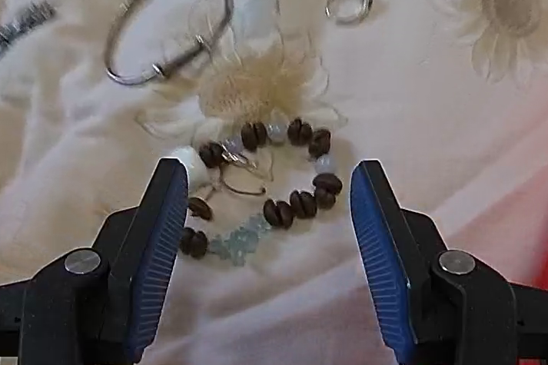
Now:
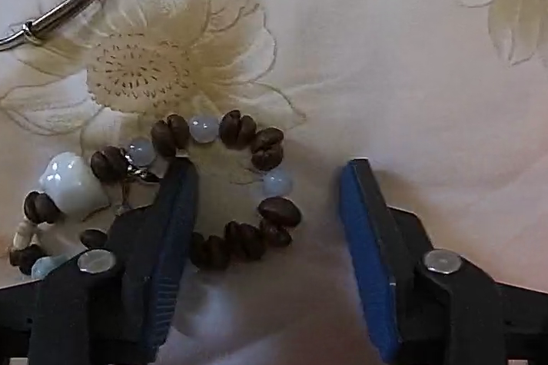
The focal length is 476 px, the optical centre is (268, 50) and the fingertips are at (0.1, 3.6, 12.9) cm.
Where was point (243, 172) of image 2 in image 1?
[304, 161]
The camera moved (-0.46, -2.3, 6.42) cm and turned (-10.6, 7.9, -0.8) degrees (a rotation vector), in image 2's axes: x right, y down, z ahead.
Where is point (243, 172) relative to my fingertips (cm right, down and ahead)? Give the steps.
Same point in image 1: (304, 161)
Lens distortion: small
Corrected for the turn = (304, 161) rotated by (10.6, -7.9, 0.8) degrees = (237, 71)
Disparity in y = 71 - 172 = -101 px
Pixels from centre = 71 - 50 = 21 px
Depth = (focal length * move down - pixels from centre * move ahead) / disparity = (476 * (-2.3) - 21 * 6.42) / (-101) = (-1094.8 - 134.82) / (-101) = -1229.62 / (-101) = 12.2 cm
Right of the camera = (x - centre x) * depth / focal length = (243 - 268) * 12.2 / 476 = -0.6 cm
Down from the camera = (y - centre y) * depth / focal length = (172 - 50) * 12.2 / 476 = 3.1 cm
From the fingertips = (right, down, depth) - fingertips = (-0.6, 3.1, 12.2) - (0.1, 3.6, 12.9) = (-0.7, -0.5, -0.7) cm
Between the fingers? yes
